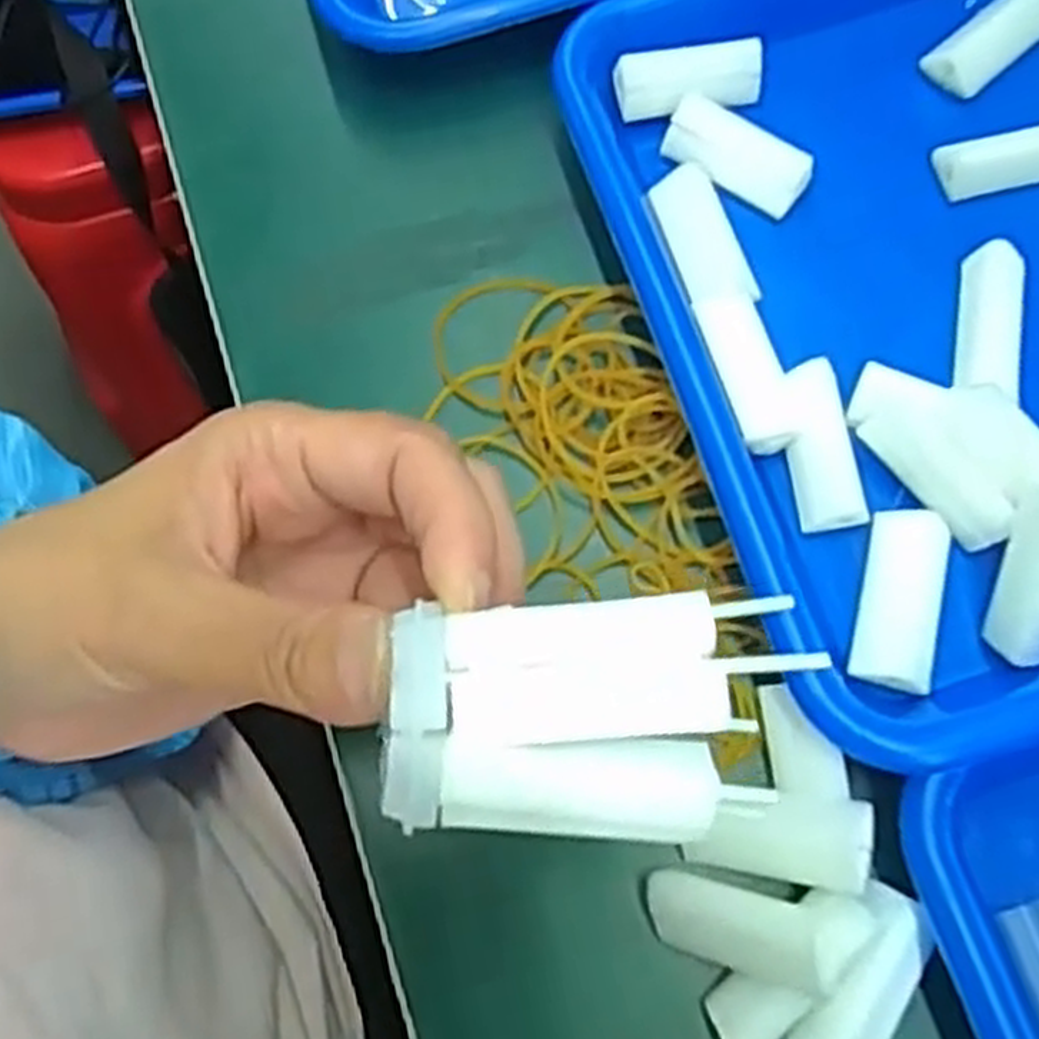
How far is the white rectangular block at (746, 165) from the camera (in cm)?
34.9
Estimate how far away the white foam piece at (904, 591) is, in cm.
29.5
